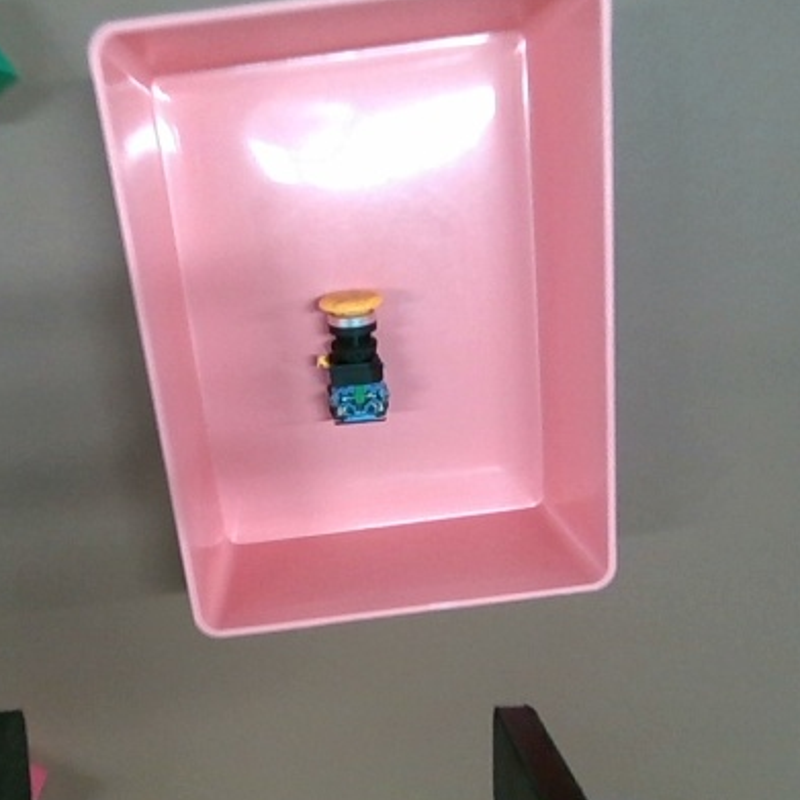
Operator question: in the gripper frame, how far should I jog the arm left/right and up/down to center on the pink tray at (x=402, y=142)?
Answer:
Right: 6.6cm; up: 19.4cm
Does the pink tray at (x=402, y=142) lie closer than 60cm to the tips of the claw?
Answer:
Yes
